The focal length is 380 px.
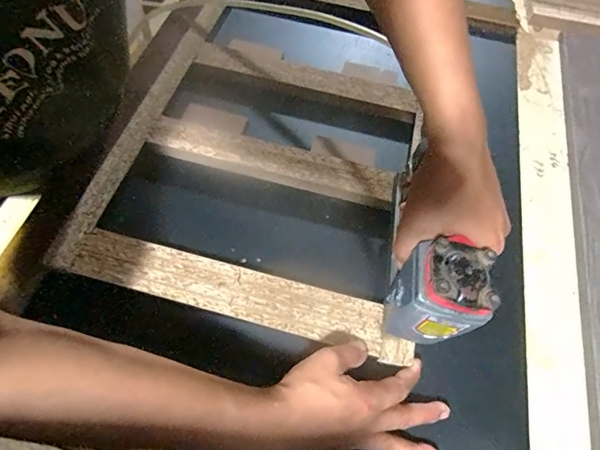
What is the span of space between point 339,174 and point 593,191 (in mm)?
343

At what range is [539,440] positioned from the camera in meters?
0.362

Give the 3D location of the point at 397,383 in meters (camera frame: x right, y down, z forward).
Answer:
(0.084, 0.136, 0.325)

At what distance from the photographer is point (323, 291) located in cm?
37.8

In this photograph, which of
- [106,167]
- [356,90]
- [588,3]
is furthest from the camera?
[588,3]

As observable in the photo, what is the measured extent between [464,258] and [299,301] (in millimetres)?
177

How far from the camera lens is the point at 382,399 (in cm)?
30.8

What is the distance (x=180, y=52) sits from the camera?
20.95 inches

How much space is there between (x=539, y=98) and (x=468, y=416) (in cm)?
48.9

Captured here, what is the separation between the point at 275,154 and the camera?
457 millimetres

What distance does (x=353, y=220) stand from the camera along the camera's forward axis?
44.0 centimetres

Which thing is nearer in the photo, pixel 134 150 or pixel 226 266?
pixel 226 266

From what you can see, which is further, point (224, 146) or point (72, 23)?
point (224, 146)

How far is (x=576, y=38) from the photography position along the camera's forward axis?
636 mm

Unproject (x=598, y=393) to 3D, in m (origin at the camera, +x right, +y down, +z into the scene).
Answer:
(0.298, 0.169, 0.379)

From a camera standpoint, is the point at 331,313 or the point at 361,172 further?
the point at 361,172

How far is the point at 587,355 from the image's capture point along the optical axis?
0.400m

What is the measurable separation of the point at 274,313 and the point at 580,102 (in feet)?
1.849

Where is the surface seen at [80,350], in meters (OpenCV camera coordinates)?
(-0.147, 0.084, 0.254)

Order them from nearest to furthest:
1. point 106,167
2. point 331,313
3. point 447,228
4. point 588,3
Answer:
point 447,228 < point 331,313 < point 106,167 < point 588,3

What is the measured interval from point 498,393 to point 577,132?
410 mm

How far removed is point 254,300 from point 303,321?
2.05 inches

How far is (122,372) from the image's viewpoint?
252mm
